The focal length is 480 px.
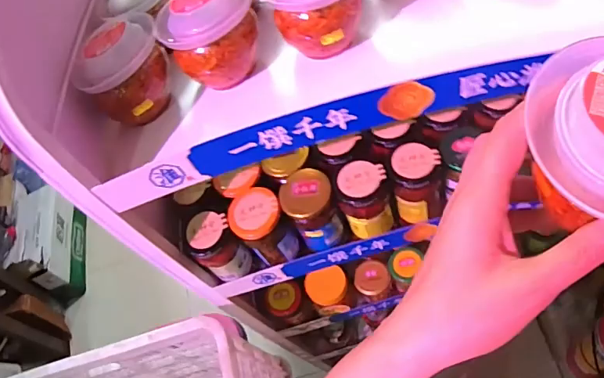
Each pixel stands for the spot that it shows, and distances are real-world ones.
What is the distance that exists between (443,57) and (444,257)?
299 mm

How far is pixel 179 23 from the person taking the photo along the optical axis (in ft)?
1.43

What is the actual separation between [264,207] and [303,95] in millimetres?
160

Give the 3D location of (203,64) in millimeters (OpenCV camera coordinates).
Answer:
(-99, -116, 444)

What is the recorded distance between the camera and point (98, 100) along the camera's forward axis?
458 millimetres

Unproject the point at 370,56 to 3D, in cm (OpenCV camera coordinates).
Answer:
(6.2, -13.3, 47.1)

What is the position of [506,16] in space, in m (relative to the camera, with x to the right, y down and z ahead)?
(0.203, -0.191, 0.457)

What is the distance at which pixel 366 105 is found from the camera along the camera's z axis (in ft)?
1.33

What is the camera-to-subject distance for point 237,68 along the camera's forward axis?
1.532 feet

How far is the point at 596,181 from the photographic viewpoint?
180mm

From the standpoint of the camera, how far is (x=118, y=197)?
436mm

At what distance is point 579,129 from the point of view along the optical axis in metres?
0.18

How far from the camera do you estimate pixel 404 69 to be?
0.45 metres

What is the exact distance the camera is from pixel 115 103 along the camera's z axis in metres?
0.46
